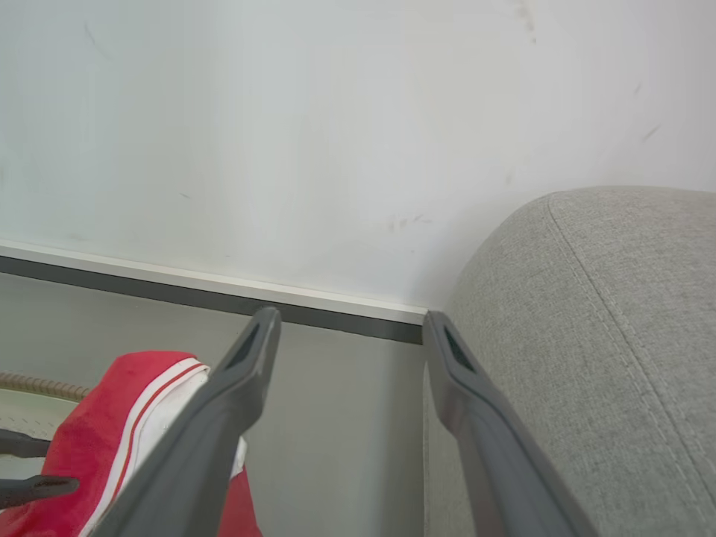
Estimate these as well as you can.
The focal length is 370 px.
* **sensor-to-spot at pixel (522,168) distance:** 0.410 m
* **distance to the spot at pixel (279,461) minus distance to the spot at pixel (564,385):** 0.246 m
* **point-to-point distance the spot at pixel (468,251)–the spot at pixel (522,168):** 0.119 m
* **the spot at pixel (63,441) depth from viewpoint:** 0.251 m
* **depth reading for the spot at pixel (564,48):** 0.343 m
